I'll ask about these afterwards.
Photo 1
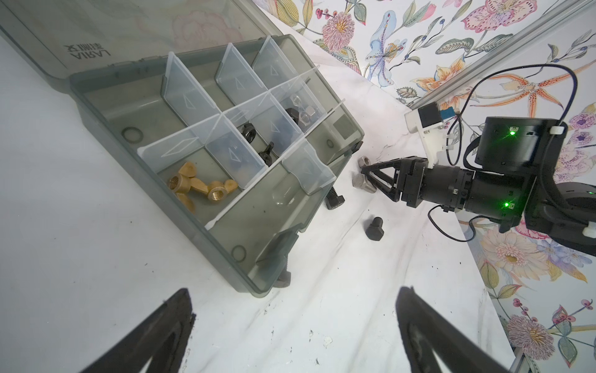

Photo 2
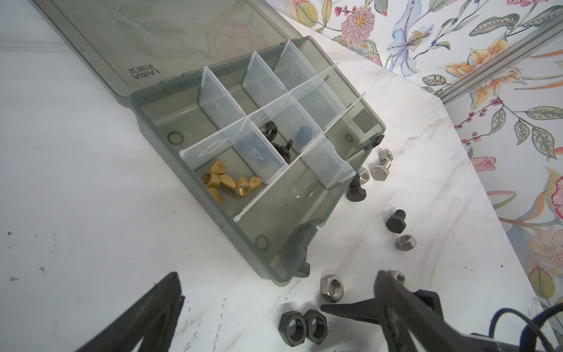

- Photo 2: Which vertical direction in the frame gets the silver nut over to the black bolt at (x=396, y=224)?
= up
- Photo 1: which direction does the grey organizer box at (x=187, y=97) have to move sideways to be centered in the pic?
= right
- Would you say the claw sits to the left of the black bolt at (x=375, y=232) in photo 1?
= Yes.
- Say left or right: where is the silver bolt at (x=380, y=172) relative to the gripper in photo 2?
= right
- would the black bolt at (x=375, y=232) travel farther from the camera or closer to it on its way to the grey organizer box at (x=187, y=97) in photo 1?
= closer
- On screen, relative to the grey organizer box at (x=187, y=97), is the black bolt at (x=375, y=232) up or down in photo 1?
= down
